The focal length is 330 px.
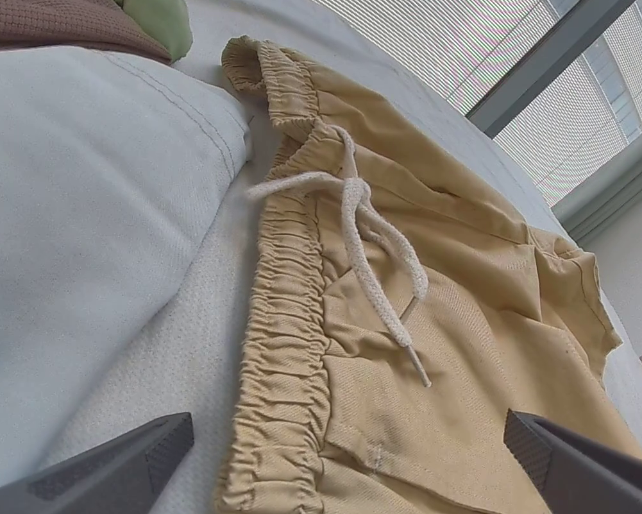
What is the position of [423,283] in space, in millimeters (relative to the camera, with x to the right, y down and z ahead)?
(49, 13, 154)

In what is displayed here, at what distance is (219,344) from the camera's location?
4.27 inches

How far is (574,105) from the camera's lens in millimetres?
1153

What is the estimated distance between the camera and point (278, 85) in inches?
6.64

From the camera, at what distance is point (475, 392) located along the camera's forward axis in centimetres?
16.4

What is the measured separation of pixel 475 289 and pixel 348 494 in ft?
0.58

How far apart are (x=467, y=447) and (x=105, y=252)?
0.522ft

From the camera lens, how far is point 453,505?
0.10 metres

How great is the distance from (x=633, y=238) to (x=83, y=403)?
2.29 meters

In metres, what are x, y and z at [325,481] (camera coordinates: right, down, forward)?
(0.001, 0.064, 0.084)

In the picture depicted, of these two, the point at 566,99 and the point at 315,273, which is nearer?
the point at 315,273

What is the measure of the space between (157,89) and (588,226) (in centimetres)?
216.4

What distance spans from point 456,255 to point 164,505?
20.4 centimetres

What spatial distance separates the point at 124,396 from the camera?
0.08m

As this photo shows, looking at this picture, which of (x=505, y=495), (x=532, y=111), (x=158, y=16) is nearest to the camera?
(x=505, y=495)

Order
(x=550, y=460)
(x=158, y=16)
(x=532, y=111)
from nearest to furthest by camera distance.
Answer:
(x=550, y=460) → (x=158, y=16) → (x=532, y=111)

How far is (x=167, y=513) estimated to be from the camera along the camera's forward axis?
0.224ft

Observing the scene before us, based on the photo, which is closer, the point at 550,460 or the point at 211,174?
the point at 550,460

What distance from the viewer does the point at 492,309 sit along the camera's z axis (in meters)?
0.23

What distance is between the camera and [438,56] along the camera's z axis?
3.563ft

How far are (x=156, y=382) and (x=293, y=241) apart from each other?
0.08 m

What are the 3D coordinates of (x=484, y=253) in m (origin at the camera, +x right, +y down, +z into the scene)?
(0.115, -0.003, 0.217)
